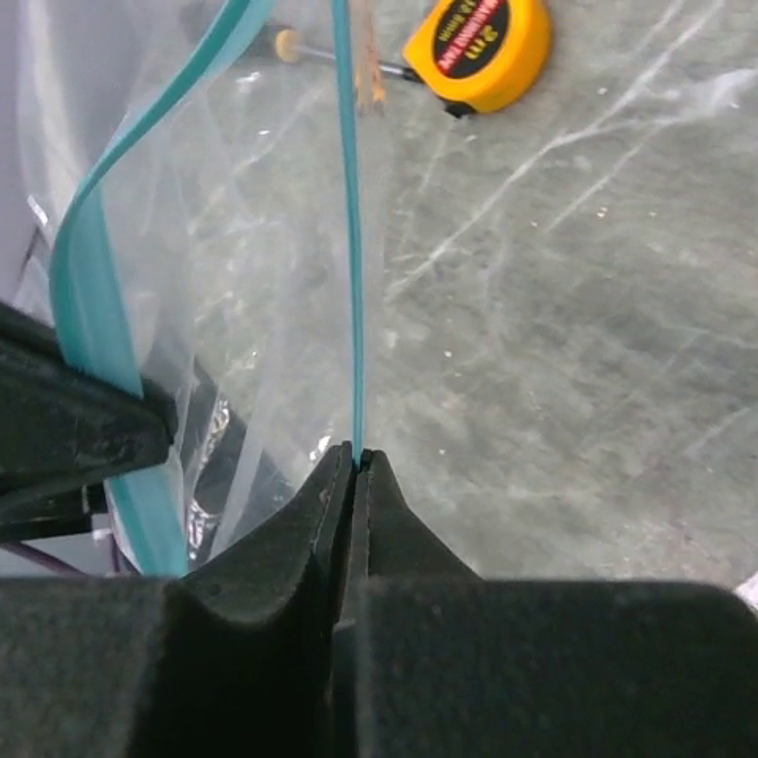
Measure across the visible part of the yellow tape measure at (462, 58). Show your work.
Actual size ≈ 6.5 cm
Edges: (405, 58), (547, 58)
Size in the image = 547 − 405 = 142 px
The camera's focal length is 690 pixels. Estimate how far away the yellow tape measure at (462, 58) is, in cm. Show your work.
Distance = focal length × actual size ÷ size in the image = 690 × 6.5 ÷ 142 = 31.6 cm
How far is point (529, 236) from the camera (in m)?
0.290
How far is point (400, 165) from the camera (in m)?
0.339
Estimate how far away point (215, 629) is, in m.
0.041
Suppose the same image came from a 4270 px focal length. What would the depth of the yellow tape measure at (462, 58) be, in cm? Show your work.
Distance = focal length × actual size ÷ size in the image = 4270 × 6.5 ÷ 142 = 195.5 cm
